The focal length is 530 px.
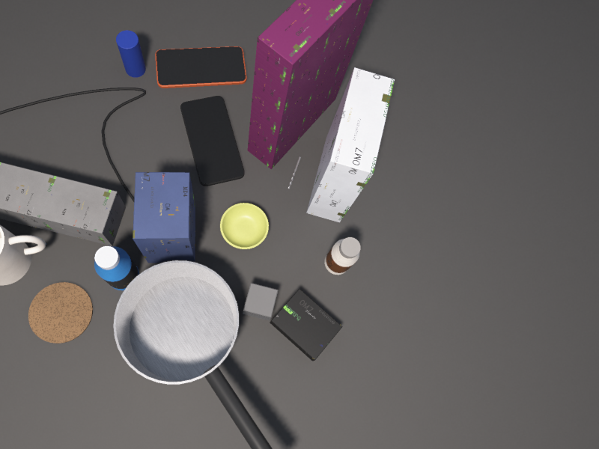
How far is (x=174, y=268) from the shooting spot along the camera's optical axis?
788 millimetres

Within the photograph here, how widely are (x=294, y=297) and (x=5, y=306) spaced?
0.437 m

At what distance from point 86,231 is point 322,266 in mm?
371

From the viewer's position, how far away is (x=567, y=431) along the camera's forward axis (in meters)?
0.858

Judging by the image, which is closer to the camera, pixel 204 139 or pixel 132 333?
pixel 132 333

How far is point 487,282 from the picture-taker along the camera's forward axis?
914 millimetres

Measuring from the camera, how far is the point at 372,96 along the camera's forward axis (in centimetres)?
73.3

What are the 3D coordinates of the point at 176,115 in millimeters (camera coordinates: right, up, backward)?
(-215, 190, -929)

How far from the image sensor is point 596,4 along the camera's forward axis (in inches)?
44.46

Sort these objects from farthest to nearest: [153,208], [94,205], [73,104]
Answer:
[73,104]
[94,205]
[153,208]

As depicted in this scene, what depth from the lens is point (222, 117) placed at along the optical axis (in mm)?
930

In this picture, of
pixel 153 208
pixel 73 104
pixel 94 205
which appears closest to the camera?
pixel 153 208

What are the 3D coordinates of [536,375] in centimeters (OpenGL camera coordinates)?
(39.1, -24.9, -87.8)

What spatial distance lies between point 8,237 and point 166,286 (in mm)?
233

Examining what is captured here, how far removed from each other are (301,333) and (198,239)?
22.7 cm

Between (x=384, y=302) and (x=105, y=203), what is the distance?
46.6cm

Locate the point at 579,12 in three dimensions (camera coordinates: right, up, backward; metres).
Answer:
(0.588, 0.445, -1.117)

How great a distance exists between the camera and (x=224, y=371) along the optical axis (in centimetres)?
81.6

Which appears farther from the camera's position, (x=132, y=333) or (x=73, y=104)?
(x=73, y=104)

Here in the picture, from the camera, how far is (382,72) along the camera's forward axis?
1.010 m

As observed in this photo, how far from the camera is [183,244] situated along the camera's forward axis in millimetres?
748

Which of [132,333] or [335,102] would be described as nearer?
[132,333]

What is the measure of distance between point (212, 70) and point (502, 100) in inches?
21.83
